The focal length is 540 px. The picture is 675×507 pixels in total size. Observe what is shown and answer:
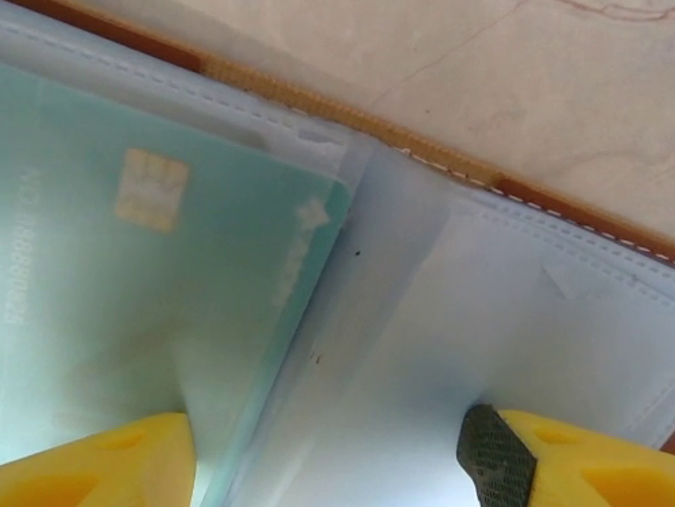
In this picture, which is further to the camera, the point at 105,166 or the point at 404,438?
the point at 404,438

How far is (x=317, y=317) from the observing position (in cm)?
8.0

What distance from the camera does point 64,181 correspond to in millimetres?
70

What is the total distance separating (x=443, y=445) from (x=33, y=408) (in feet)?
0.223

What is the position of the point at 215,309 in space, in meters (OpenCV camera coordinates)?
(-0.018, 0.008, 0.079)

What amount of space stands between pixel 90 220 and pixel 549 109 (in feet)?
0.214

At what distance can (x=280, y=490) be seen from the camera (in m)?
0.094

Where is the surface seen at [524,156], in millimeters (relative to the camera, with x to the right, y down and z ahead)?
(27, -14, 77)

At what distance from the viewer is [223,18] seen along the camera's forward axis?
7.0 cm

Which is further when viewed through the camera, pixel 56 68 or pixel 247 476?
pixel 247 476

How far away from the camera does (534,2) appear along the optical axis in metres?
0.068

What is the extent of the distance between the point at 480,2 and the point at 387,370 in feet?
0.177

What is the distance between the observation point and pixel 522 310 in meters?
0.080

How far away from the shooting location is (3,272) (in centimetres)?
7.6

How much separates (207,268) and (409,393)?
3.7 cm

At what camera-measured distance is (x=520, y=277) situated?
78 millimetres

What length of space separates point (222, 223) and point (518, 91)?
1.75 inches

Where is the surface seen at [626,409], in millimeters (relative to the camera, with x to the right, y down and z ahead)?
(47, 25, 88)

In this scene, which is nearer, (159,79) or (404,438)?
(159,79)

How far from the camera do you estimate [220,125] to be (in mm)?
68

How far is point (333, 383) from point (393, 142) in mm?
38
